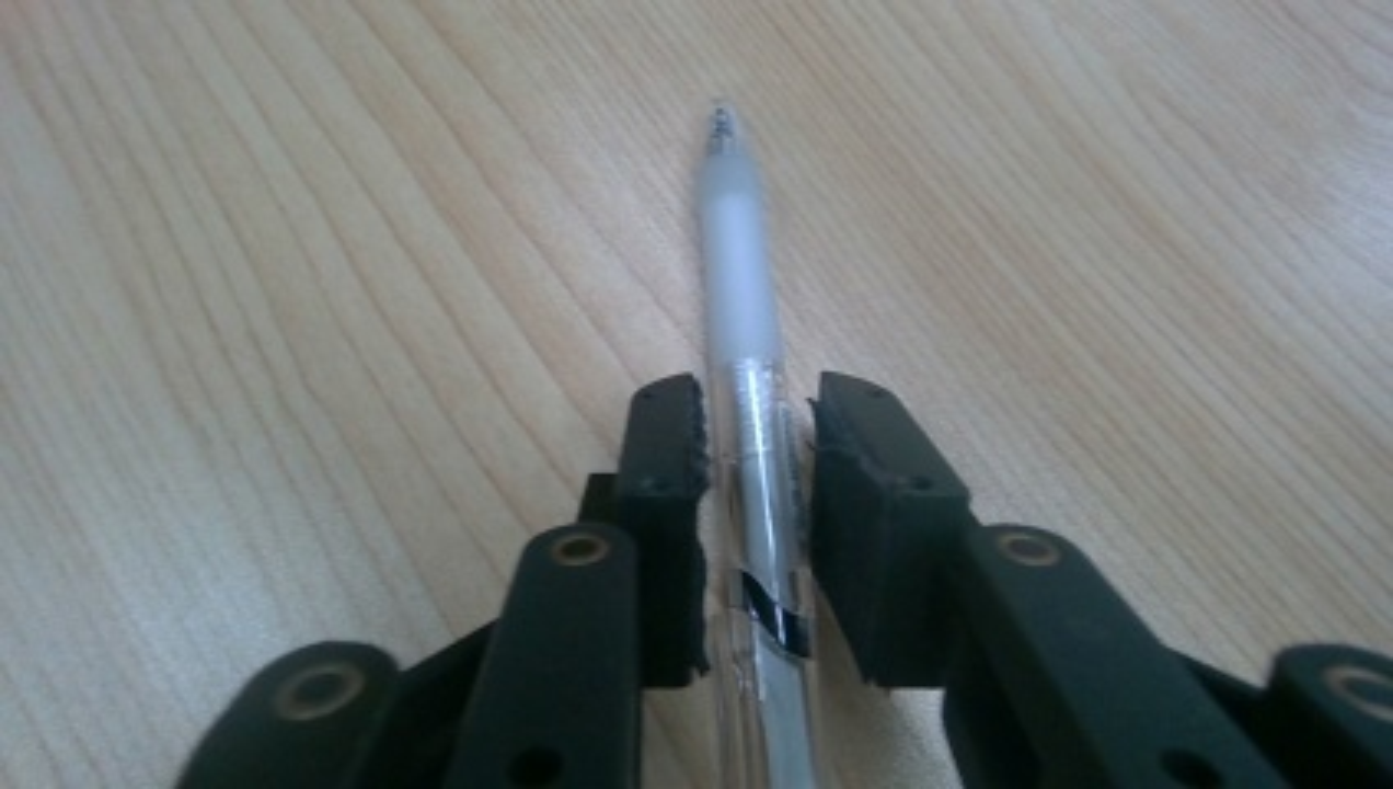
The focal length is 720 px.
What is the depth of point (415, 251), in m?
0.129
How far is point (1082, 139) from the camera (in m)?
0.133
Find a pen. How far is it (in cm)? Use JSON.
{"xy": [767, 662], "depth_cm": 8.2}
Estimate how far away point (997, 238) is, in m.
0.127
